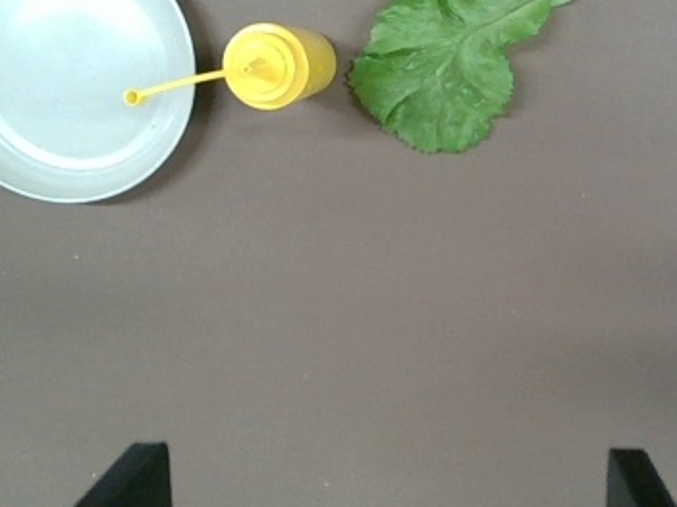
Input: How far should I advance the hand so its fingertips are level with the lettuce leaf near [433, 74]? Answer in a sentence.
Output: In the pointing direction, the distance still to close between the jaws and the lettuce leaf near [433, 74] is 39 centimetres.
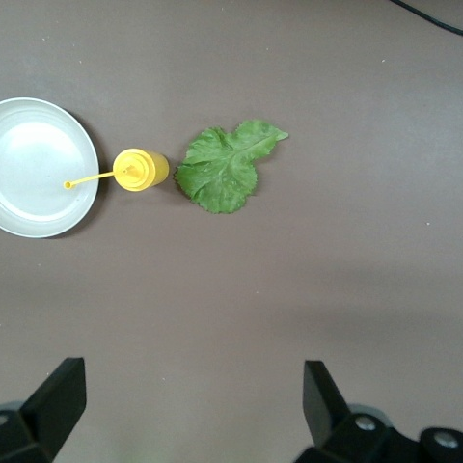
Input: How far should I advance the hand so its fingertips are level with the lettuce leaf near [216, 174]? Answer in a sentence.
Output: In the pointing direction, the distance still to close between the jaws and the lettuce leaf near [216, 174] is 39 centimetres.
